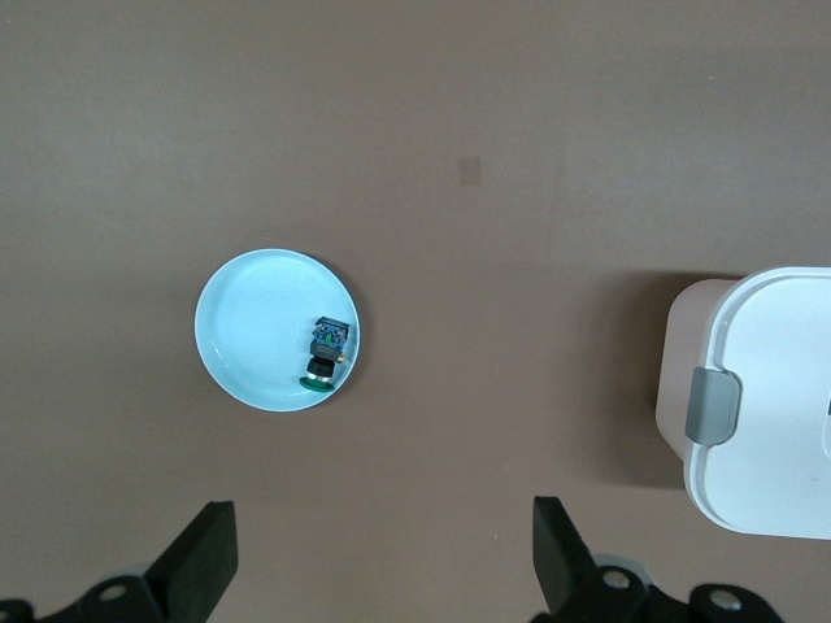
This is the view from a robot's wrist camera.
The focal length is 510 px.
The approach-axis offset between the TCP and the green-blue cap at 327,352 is 38.2 cm.
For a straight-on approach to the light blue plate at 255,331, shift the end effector 17.8 cm to the left and 1.0 cm up.
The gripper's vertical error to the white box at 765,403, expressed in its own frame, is 3.0 cm down.
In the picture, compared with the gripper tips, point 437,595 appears lower.
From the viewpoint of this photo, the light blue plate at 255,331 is 57.3 cm away.
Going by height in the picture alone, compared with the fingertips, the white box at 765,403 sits higher.
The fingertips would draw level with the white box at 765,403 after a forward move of 24.3 cm.
